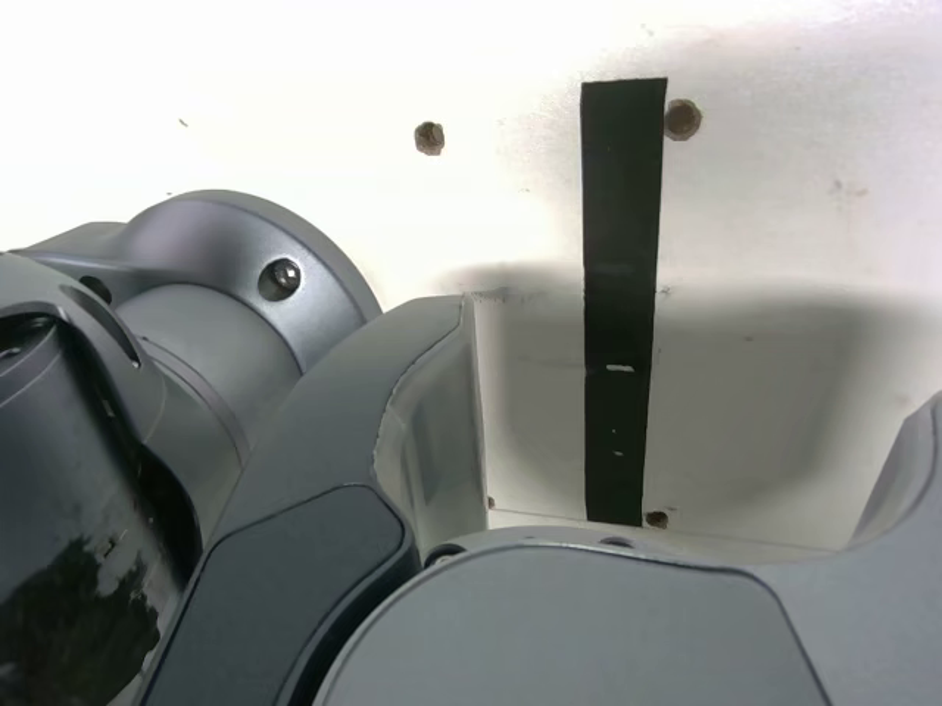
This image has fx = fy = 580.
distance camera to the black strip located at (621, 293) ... 164 millimeters.
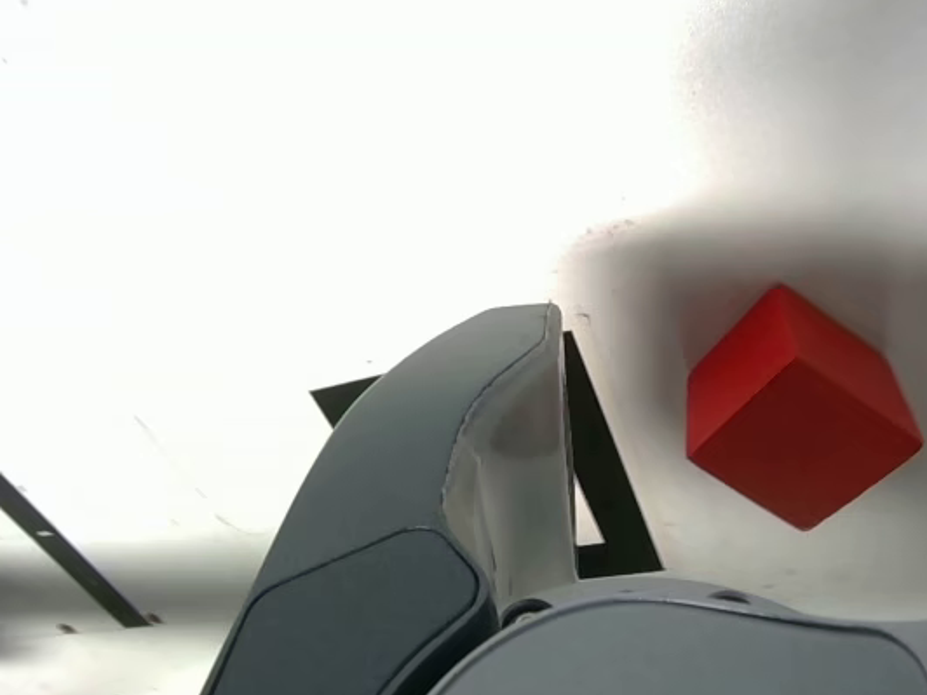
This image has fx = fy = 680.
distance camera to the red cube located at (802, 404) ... 158 millimeters.
